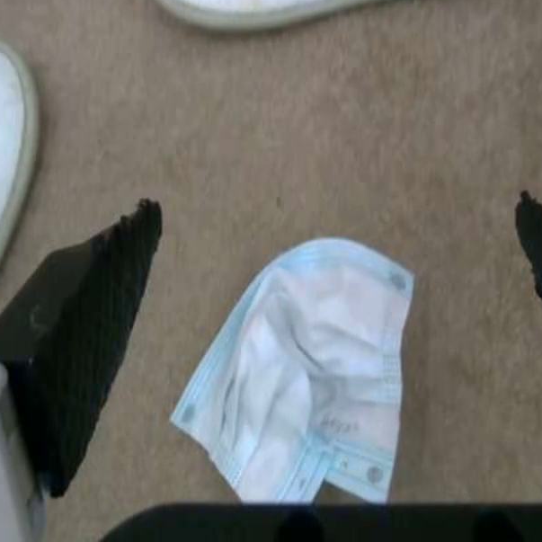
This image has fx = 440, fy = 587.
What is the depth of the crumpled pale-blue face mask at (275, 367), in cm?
24.1
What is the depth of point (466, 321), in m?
0.250
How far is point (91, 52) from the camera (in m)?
0.330
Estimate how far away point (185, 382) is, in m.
0.261
